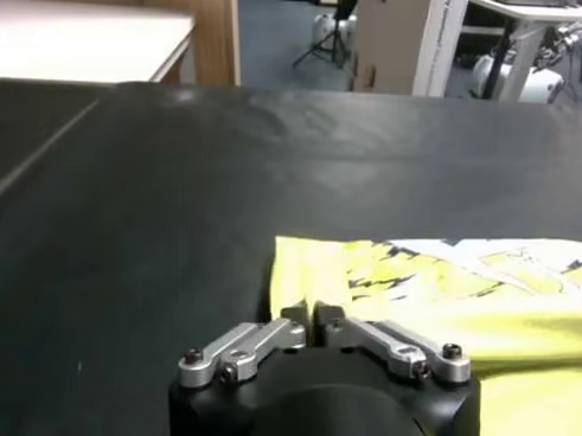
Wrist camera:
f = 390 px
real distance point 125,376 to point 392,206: 0.271 meters.
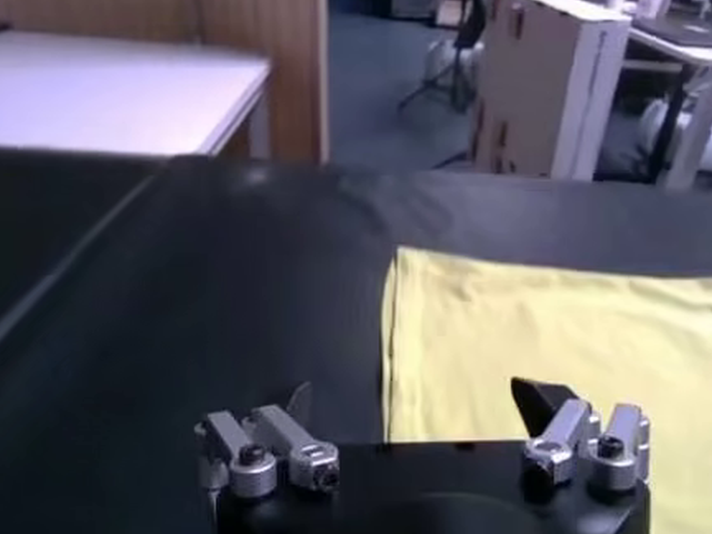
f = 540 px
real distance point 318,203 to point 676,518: 0.403 meters.
